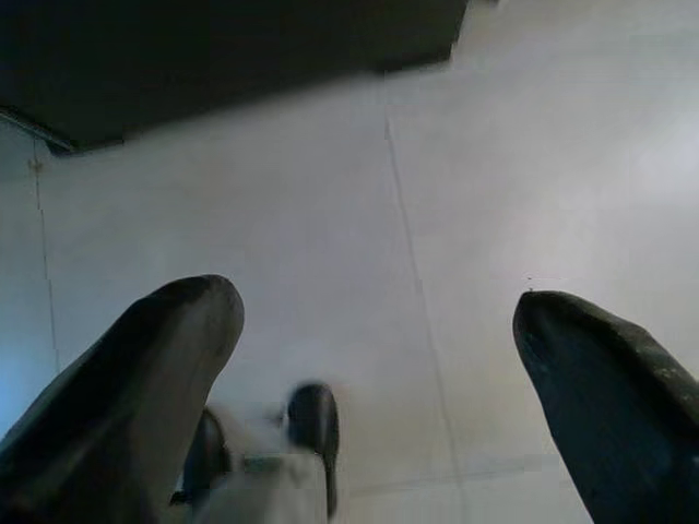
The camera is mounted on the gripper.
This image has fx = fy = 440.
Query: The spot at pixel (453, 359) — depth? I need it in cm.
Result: Its depth is about 64.2 centimeters.
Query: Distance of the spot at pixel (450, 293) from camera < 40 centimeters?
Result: No
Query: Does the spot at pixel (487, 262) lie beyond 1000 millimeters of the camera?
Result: No
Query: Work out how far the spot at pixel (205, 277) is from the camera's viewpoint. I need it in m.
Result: About 0.093 meters.
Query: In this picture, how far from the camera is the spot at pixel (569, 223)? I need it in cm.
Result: Close to 63.6 centimeters.
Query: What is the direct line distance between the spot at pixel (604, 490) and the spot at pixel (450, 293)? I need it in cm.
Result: That's roughly 58.4 centimeters.
